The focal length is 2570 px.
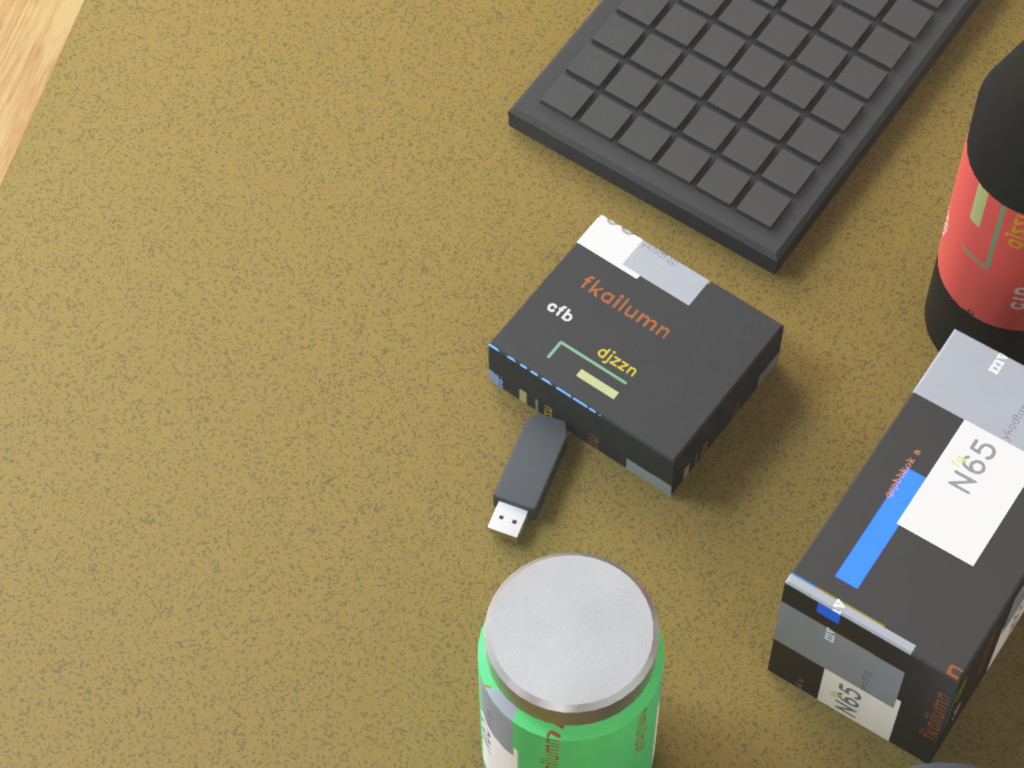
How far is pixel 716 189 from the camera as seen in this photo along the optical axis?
1.034 metres

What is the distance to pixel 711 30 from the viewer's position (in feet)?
3.523

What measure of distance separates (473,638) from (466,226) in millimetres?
183

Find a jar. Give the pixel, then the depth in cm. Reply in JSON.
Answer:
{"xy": [570, 667], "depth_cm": 83.3}

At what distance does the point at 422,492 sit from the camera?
986 millimetres

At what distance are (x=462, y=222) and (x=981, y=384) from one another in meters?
0.237

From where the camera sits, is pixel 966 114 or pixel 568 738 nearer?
pixel 568 738

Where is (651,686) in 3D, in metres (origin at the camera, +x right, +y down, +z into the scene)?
(0.046, 0.100, 0.850)

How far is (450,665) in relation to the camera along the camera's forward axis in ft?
3.117

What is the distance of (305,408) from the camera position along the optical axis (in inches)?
39.55

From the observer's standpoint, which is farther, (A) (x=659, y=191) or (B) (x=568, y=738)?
(A) (x=659, y=191)

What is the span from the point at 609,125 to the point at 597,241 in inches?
2.57

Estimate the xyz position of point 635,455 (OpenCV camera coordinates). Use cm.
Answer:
(4.7, 2.7, 97.6)

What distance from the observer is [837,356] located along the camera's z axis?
1015mm

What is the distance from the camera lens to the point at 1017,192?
901 millimetres

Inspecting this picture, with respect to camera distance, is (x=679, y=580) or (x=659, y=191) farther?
(x=659, y=191)

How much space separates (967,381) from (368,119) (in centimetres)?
29.1

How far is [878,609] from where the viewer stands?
0.876m
